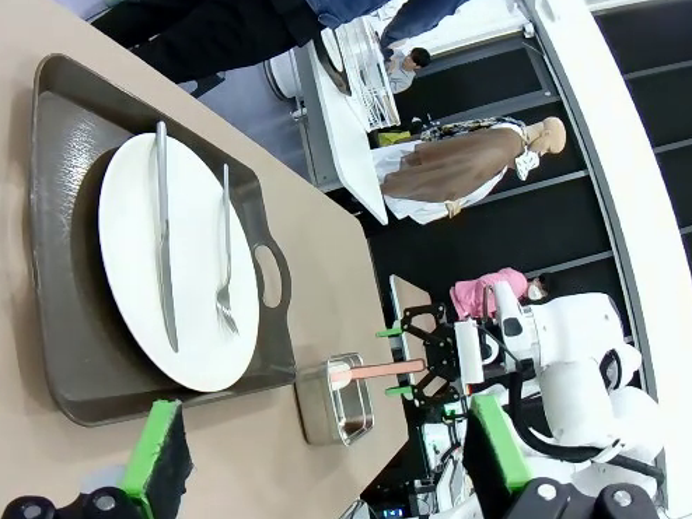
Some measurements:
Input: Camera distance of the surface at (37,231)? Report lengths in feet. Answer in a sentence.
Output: The distance from the camera to the surface at (37,231) is 1.0 ft.
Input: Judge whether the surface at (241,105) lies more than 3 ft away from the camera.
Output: yes
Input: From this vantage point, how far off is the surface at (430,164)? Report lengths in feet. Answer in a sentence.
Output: The z-distance from the camera to the surface at (430,164) is 7.0 ft.
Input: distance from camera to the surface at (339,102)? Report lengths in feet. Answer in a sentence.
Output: The picture puts the surface at (339,102) at a depth of 5.3 ft.
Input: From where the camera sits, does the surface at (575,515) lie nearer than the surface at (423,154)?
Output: yes
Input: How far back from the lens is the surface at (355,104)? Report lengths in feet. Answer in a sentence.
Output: The distance from the camera to the surface at (355,104) comes out to 6.0 ft.
